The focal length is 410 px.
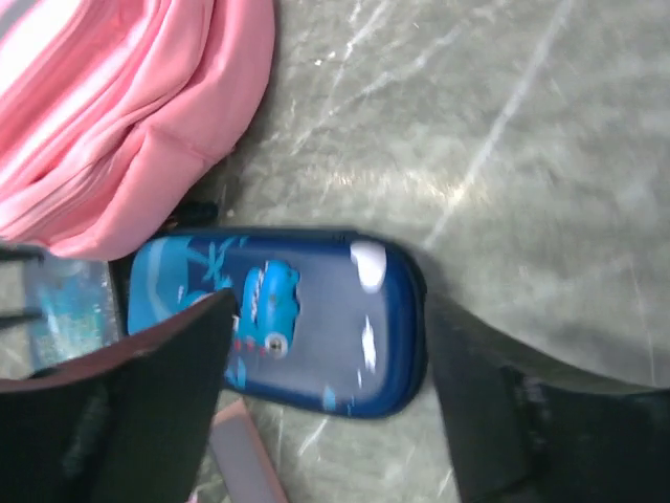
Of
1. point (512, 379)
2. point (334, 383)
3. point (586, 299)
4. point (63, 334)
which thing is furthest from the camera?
point (63, 334)

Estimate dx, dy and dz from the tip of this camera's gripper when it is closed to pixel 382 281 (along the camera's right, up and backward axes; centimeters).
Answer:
(2.5, 0.3, -5.5)

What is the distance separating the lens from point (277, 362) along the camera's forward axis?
0.754ft

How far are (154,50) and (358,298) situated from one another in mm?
189

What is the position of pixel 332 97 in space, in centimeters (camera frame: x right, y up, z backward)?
(-0.7, 9.6, -26.2)

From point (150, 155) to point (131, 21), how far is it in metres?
0.089

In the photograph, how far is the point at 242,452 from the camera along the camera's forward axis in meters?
0.271

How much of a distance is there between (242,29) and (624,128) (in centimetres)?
22.4

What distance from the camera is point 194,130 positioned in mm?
260

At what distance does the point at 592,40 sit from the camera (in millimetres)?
191

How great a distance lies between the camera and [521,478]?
0.070 metres

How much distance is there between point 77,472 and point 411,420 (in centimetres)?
19.6

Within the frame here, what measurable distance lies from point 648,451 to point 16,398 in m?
0.076

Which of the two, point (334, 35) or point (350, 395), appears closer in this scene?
point (350, 395)

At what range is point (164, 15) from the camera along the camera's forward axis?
0.246 meters

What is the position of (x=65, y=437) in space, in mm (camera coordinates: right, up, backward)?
(-42, -28, -61)

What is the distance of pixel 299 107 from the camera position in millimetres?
274

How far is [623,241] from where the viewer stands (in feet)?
0.606

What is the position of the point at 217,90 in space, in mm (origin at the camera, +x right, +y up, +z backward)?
(-79, 100, -258)

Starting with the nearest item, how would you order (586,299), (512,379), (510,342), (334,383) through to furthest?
(512,379) → (510,342) → (586,299) → (334,383)

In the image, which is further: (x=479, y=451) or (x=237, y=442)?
(x=237, y=442)

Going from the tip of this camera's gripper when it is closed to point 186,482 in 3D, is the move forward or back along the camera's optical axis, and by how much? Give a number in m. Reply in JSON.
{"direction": "back", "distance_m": 0.043}

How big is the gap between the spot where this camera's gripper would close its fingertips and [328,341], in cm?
7.3

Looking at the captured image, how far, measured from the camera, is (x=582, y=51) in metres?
0.193

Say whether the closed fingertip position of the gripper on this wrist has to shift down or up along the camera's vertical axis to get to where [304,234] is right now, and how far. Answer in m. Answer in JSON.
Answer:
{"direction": "up", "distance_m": 0.027}

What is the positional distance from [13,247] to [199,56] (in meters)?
0.153

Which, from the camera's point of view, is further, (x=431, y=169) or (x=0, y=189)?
(x=0, y=189)
